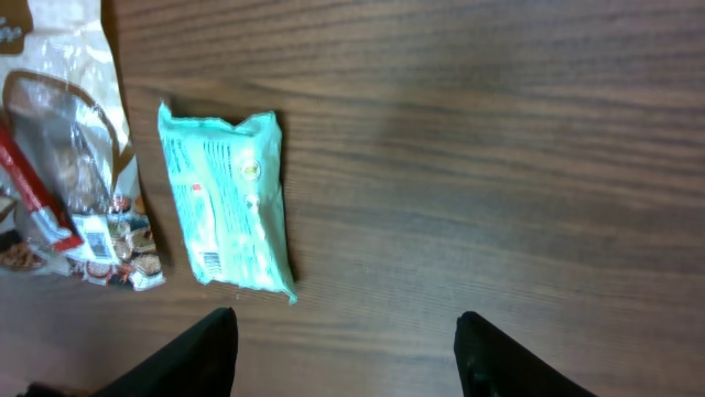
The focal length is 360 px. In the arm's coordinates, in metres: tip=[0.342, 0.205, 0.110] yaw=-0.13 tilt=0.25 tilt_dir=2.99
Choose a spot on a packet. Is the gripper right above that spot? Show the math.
Packet: at (221, 156)
Where the gripper would land: (403, 176)
Offset right in the picture ≈ -0.096 m
Offset up in the picture ≈ 0.011 m
Picture right, in the arm's axes = (cos(yaw), sin(yaw)) = (cos(-0.13), sin(-0.13)) = (0.992, -0.130)
Picture up, in the arm's axes = (-sin(yaw), cos(yaw)) = (0.130, 0.992)
Move = offset right × picture right + offset up × picture up = -0.096 × (0.992, -0.130) + 0.011 × (0.130, 0.992) = (-0.094, 0.023) m
Target = tip + move = (0.342, 0.205) + (-0.094, 0.023) = (0.248, 0.228) m
Distance to move = √((-0.094)² + 0.023²) = 0.097 m
Lined up (within 0.02 m)? 0.097 ≥ 0.02, so no
